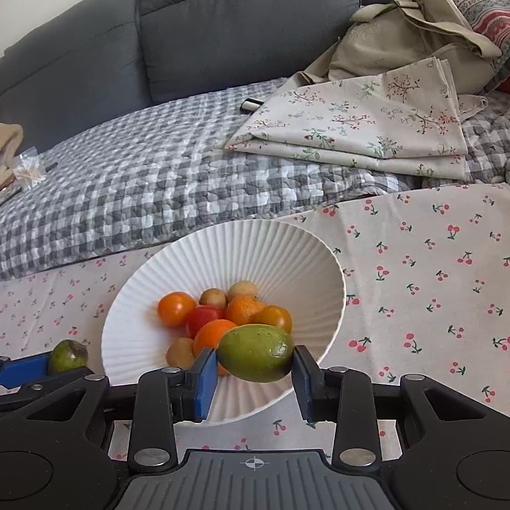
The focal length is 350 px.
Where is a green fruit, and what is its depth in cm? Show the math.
Pixel: (256, 353)
Endpoints: (251, 381), (258, 324)
Size in pixels = √((258 - 251)² + (381 - 324)²) = 57 px
Actual size ≈ 2.3 cm
Depth = focal length · actual size / size in pixels = 350 · 2.3 / 57 = 14.1 cm
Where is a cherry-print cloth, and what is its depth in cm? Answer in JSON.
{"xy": [462, 294], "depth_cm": 26.4}
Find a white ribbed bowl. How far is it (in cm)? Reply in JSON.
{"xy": [298, 274], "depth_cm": 30.5}
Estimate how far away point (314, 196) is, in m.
0.39
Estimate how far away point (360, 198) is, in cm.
36.7
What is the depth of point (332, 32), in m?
0.64
